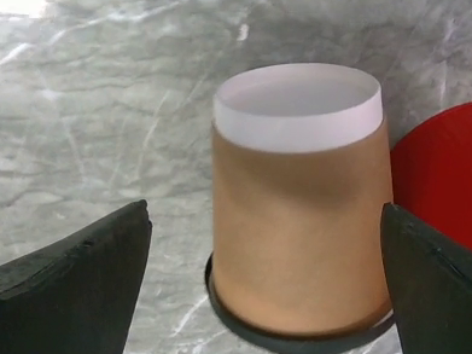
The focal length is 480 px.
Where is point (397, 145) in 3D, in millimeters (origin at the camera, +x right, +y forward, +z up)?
(81, 232, 16)

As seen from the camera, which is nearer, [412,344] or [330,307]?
[412,344]

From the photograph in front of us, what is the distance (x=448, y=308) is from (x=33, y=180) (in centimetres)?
19.3

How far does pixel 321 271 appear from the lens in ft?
0.541

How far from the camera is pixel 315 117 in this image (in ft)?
0.478

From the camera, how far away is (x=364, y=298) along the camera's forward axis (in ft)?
0.572

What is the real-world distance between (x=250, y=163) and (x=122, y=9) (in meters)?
0.080

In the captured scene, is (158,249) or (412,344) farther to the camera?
(158,249)

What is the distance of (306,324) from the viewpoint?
17.2cm

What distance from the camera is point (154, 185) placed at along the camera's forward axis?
0.768 feet

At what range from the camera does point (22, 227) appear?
0.793 feet

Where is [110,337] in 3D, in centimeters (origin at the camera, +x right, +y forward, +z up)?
(-3.1, 12.3, -4.0)

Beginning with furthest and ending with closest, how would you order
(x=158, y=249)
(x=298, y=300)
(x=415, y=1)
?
(x=158, y=249) → (x=415, y=1) → (x=298, y=300)

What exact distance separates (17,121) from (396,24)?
0.543ft

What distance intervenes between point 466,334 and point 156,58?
156 mm

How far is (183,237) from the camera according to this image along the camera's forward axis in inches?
10.15

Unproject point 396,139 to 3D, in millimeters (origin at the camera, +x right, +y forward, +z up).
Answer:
(81, 232, 19)

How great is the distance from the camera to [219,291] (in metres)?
0.192

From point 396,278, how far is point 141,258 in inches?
2.93

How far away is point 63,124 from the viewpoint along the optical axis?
209mm

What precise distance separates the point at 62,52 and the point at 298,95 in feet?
0.317

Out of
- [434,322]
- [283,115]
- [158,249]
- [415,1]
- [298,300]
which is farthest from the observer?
[158,249]
